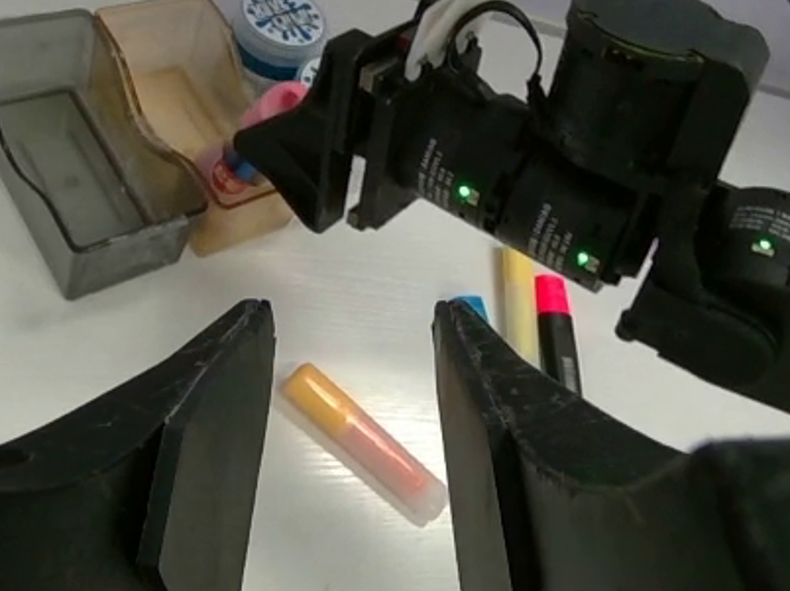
Let me know the depth of the orange highlighter seen at 333,413.
=> Approx. 0.446 m.
Tell me the sideways distance I'd have to cover to line up with the orange highlighter seen at 333,413.
=> 0.021 m to the left.
